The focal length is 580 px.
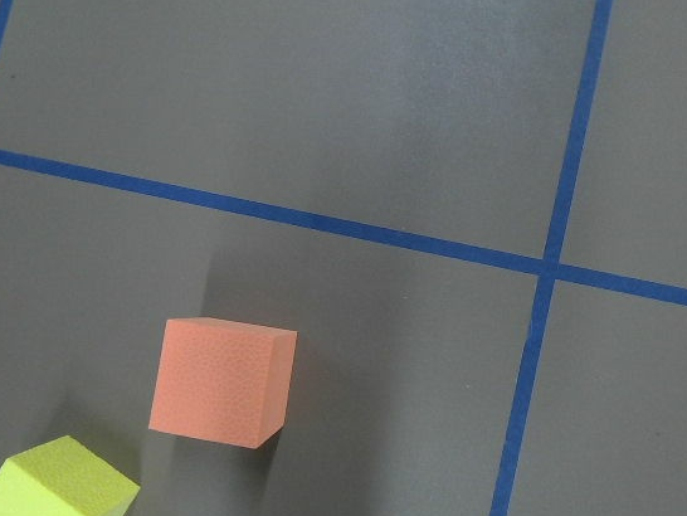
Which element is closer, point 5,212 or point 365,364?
point 365,364

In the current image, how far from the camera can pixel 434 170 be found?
0.369m

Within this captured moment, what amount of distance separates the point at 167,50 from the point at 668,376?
381mm

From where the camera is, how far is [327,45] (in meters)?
0.383

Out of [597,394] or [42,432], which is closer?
[597,394]

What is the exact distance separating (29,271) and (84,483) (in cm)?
14.7

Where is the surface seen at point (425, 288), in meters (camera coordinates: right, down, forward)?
(0.052, 0.019, 0.364)

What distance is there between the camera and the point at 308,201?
37.6 centimetres

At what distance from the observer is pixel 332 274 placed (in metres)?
0.371

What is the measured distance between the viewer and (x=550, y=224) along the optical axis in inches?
14.12

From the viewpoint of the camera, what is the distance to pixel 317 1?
38.6 cm

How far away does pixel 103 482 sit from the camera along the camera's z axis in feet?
1.159

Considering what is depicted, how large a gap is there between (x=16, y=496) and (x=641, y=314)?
1.225ft

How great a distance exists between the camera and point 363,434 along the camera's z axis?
0.361 metres

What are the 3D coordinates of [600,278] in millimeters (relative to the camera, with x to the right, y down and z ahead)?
(157, 13, 353)

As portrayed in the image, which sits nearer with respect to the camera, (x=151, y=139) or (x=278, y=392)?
(x=278, y=392)

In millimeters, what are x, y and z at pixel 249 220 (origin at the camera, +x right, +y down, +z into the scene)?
(-61, -24, 380)

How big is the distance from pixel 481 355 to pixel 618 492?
0.114m

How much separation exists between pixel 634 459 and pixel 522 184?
0.588 ft

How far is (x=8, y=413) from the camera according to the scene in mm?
387

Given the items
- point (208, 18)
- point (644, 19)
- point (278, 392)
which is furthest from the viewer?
point (208, 18)

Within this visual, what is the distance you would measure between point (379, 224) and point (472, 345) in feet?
0.313

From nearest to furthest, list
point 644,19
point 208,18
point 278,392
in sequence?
point 278,392 < point 644,19 < point 208,18
